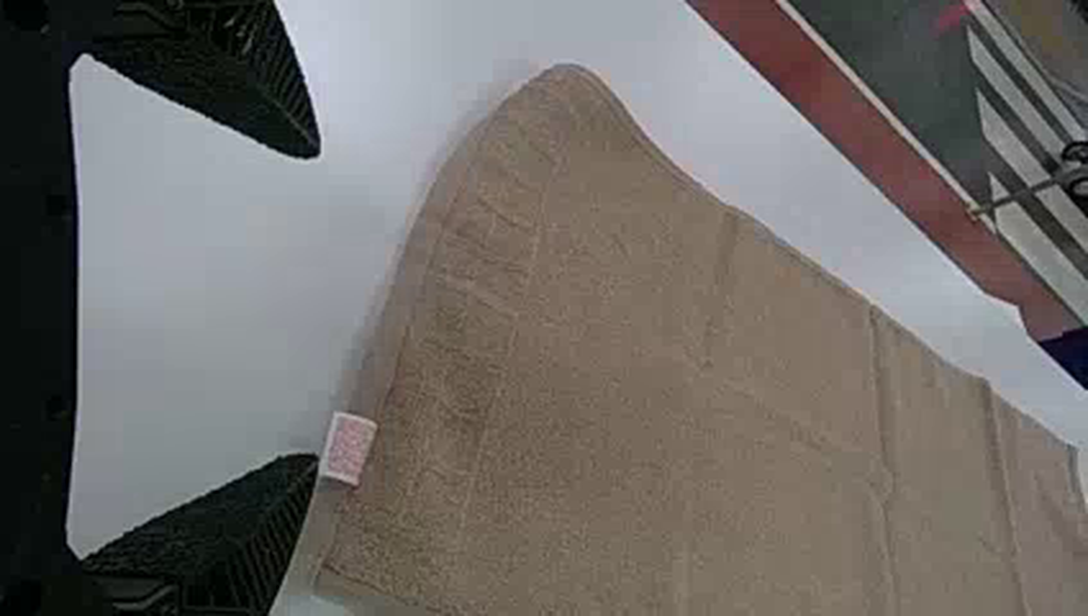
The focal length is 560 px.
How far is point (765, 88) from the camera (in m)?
0.556
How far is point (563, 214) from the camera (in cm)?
35.2
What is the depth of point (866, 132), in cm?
271.9
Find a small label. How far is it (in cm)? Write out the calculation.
Pixel: (347, 447)
Endpoints: (336, 478), (356, 417)
Apparent span = √((356 - 336)² + (478 - 417)²) = 64 px
Physical span ≈ 2.6 cm
Distance from the camera = focal length · physical span / apparent span = 560 · 2.6 / 64 = 22.8 cm
